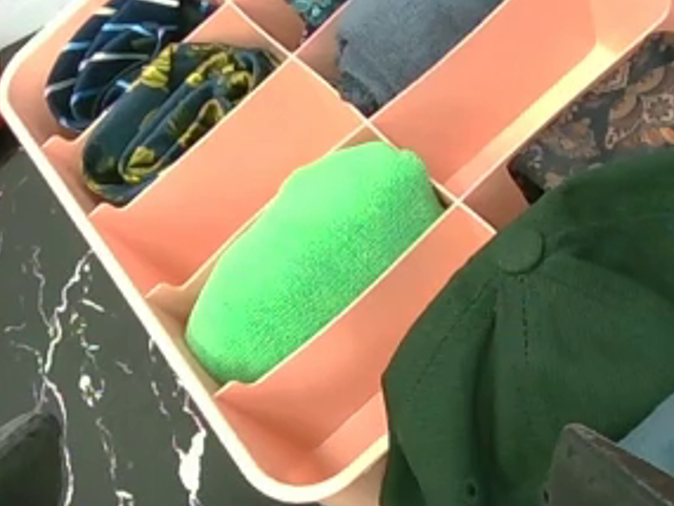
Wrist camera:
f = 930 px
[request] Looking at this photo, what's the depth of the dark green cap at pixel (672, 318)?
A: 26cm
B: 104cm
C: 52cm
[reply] A
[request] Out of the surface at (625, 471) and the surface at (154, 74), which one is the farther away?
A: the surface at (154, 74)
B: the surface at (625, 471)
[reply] A
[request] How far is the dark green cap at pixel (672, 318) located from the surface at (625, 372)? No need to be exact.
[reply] 2cm
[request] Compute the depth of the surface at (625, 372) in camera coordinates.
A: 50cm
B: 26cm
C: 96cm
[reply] B
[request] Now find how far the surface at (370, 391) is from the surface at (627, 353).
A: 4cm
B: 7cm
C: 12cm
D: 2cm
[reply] C
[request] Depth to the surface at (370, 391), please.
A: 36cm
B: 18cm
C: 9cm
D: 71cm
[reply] A
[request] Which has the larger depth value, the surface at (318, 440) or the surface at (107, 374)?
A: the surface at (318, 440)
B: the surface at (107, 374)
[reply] B
